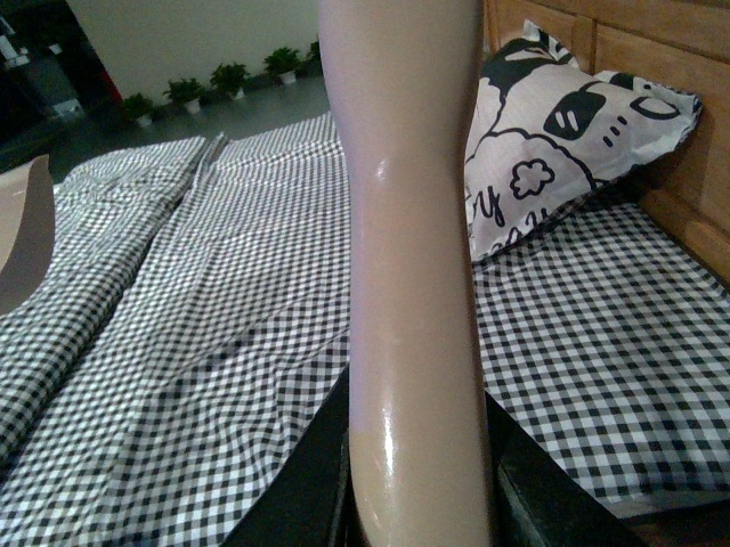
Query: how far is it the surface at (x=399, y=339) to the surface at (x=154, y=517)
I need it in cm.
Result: roughly 59.9 centimetres
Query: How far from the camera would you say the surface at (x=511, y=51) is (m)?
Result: roughly 0.918 metres
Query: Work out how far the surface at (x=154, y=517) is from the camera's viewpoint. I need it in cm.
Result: roughly 54.1 centimetres
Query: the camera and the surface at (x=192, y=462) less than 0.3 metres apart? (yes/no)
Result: no
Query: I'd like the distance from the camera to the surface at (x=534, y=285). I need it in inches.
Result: roughly 26.3 inches
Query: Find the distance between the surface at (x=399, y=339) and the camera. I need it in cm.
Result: roughly 7.7 centimetres
